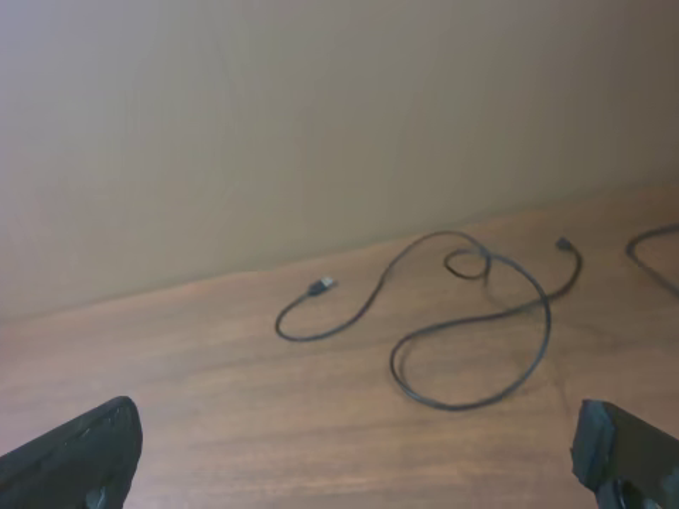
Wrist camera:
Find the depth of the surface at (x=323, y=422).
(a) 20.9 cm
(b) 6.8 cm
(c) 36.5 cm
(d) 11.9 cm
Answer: (c)
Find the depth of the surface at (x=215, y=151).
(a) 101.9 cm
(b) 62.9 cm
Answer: (b)
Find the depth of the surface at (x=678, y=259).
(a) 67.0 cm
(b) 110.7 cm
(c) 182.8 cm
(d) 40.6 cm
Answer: (d)
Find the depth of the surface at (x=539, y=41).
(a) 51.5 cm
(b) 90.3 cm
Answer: (a)
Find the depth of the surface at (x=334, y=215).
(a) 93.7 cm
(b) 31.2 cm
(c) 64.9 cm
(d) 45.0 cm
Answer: (c)
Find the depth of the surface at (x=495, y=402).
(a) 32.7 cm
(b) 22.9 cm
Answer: (a)
